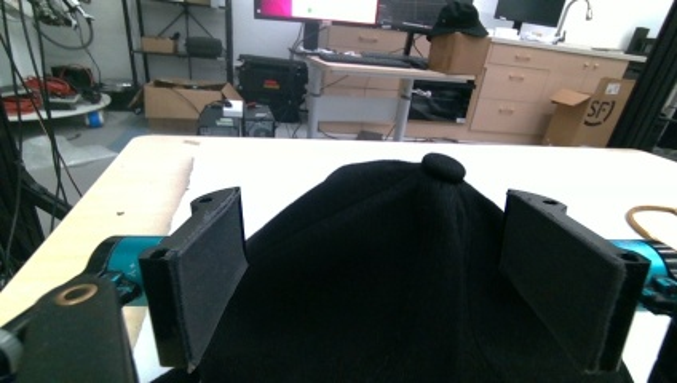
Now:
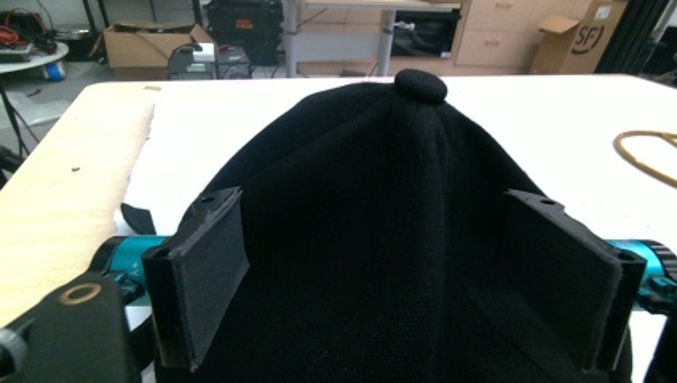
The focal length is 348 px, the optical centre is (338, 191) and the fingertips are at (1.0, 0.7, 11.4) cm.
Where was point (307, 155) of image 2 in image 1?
[341, 218]
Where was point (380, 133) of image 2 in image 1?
[406, 203]
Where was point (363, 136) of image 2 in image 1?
[390, 204]
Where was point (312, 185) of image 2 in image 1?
[344, 245]
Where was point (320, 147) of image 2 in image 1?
[353, 212]
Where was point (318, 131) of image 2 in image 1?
[355, 199]
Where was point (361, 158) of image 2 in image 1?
[388, 224]
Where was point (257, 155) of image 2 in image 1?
[301, 215]
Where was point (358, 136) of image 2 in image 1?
[386, 204]
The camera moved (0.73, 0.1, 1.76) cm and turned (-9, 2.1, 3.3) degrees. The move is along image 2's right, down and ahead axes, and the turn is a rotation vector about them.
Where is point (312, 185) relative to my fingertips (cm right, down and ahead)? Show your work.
Same point in image 1: (344, 245)
Lens distortion: small
Without the rotation = (344, 245) rotated by (9, -2.1, -3.3) degrees = (333, 190)
Parallax in x = 333 − 312 = 21 px
Pixels from centre = 333 − 338 = -5 px
Depth = (focal length × move right − pixels from centre × move ahead) ÷ parallax = (348 × 0.73 − (-5) × 1.76) ÷ 21 = (254.04 − (-8.8)) ÷ 21 = 262.84 ÷ 21 = 12.5 cm
Right of the camera = (x − centre x) × depth ÷ focal length = (312 − 338) × 12.5 ÷ 348 = -0.9 cm
Down from the camera = (y − centre y) × depth ÷ focal length = (185 − 191) × 12.5 ÷ 348 = -0.2 cm
From the fingertips = (right, down, depth) − fingertips = (-0.9, -0.2, 12.5) − (1.0, 0.7, 11.4) = (-1.9, -0.9, 1.1) cm
Is that point where the fingertips would close? maybe
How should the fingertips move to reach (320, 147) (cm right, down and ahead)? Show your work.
Same point in image 1: (353, 212)
Lens distortion: small
Without the rotation = (353, 212) rotated by (9, -2.1, -3.3) degrees = (340, 157)
Parallax in x = 340 − 320 = 20 px
Pixels from centre = 340 − 338 = 2 px
Depth = (focal length × move right − pixels from centre × move ahead) ÷ parallax = (348 × 0.73 − 2 × 1.76) ÷ 20 = (254.04 − 3.52) ÷ 20 = 250.52 ÷ 20 = 12.5 cm
Right of the camera = (x − centre x) × depth ÷ focal length = (320 − 338) × 12.5 ÷ 348 = -0.6 cm
Down from the camera = (y − centre y) × depth ÷ focal length = (147 − 191) × 12.5 ÷ 348 = -1.6 cm
From the fingertips = (right, down, depth) − fingertips = (-0.6, -1.6, 12.5) − (1.0, 0.7, 11.4) = (-1.6, -2.3, 1.1) cm
Is that point where the fingertips would close? no
